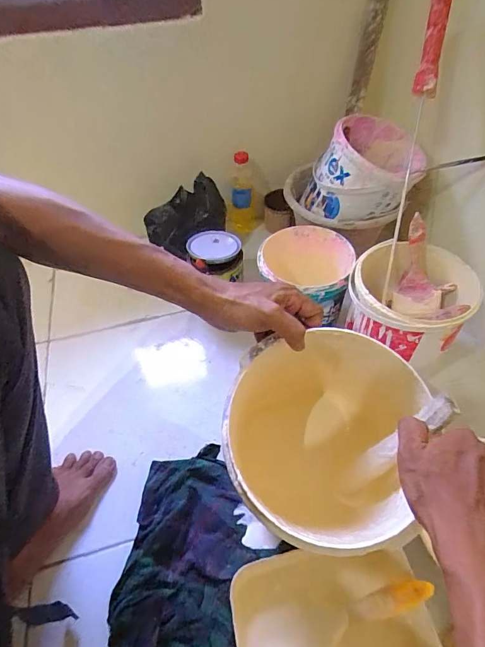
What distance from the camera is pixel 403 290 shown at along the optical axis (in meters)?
0.66

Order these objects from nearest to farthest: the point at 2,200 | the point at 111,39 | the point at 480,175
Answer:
1. the point at 2,200
2. the point at 111,39
3. the point at 480,175

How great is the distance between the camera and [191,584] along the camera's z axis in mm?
494

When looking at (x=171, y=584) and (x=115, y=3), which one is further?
(x=115, y=3)

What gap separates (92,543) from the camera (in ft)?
1.80

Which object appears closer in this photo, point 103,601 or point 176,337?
point 103,601

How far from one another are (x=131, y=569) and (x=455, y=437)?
16.59 inches

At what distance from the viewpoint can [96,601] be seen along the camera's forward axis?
501mm

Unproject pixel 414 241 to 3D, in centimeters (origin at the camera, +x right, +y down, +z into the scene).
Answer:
(28.1, -13.4, 63.9)

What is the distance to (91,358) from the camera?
0.75 metres

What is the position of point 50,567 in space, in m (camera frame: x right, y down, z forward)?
(-0.259, 0.330, 0.528)

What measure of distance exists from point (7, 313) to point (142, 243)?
143 millimetres

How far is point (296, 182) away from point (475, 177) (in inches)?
14.61

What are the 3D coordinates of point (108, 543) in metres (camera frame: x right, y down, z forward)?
(-0.187, 0.307, 0.548)

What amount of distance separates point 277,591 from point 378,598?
11.3cm

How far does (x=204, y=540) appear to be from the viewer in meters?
0.53

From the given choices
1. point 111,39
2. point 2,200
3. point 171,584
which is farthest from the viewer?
point 111,39

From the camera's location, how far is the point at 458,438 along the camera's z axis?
33.2cm

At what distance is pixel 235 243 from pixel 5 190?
426 millimetres

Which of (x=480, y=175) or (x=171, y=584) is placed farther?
(x=480, y=175)

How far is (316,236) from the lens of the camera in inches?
28.26

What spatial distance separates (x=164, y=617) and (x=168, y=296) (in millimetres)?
385

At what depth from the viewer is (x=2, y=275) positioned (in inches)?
14.46
